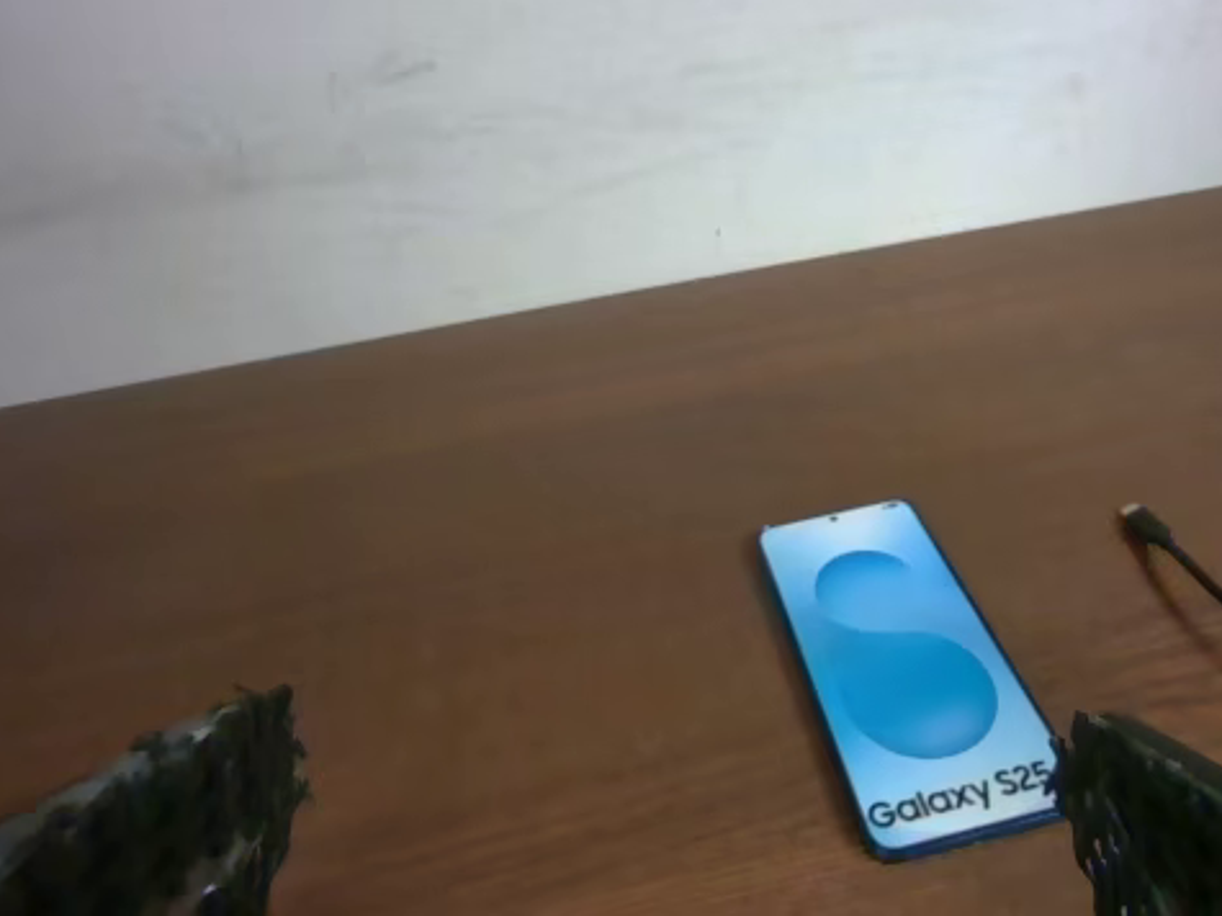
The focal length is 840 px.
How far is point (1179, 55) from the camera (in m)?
0.59
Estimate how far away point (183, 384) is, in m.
0.57
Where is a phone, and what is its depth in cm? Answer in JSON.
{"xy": [937, 726], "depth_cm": 29.7}
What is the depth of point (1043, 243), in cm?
61.3
